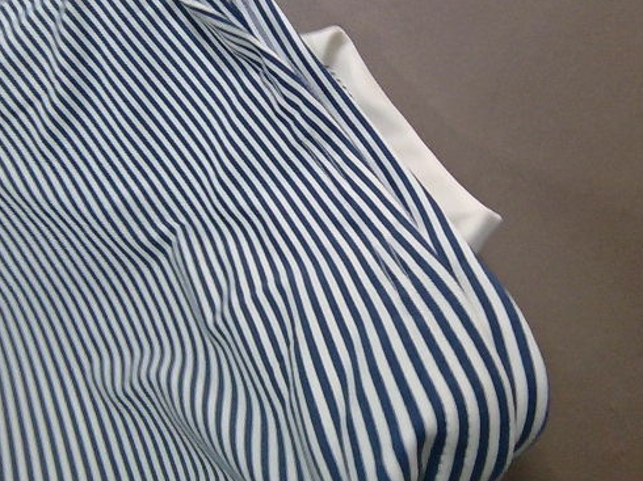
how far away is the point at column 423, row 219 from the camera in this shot 284 millimeters.
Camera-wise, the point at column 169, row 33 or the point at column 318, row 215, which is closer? The point at column 318, row 215.
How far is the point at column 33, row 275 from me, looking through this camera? 358 millimeters.
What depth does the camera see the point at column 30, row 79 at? 367 millimeters.
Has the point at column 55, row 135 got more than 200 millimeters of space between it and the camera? Yes.
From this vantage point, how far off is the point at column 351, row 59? 322 millimeters.
